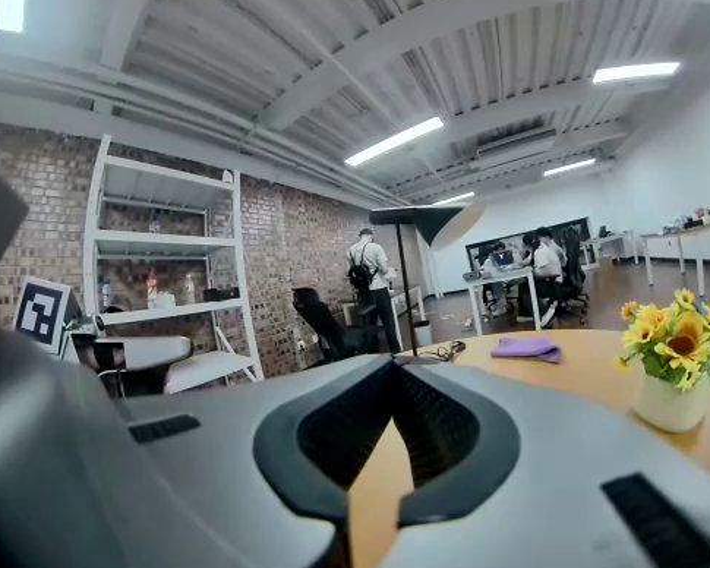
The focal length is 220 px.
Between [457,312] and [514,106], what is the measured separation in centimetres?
346.7

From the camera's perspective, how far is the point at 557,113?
74.55 inches

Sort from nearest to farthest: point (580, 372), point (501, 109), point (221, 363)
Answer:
point (580, 372) < point (221, 363) < point (501, 109)

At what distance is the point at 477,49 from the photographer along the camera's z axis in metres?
1.142

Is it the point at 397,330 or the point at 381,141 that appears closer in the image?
the point at 381,141

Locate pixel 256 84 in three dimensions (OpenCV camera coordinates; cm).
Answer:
(-101.0, -180.7, 153.5)

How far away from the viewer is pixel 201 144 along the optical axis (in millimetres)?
1824

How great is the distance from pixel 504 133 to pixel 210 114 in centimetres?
408.3

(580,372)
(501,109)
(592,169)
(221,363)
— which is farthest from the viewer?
(592,169)

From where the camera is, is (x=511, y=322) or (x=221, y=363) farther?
(x=511, y=322)

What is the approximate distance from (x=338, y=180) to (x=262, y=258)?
169.3 cm

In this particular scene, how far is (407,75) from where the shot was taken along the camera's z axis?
61.40 inches

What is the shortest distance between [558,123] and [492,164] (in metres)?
1.415

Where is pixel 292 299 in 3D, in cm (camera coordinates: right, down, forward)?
(-73.6, 18.6, 261.9)

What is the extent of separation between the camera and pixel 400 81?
164.2 cm

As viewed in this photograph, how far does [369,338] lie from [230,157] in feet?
8.071

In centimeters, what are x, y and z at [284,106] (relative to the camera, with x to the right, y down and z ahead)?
(-73.9, -165.4, 170.3)

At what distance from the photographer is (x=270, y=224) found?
97.81 inches

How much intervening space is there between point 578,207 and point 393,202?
432.2 centimetres

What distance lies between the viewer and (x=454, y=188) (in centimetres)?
450.1

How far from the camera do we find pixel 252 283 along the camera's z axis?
7.404ft

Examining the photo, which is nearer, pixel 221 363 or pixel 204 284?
pixel 221 363

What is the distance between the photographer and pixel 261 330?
2263 mm
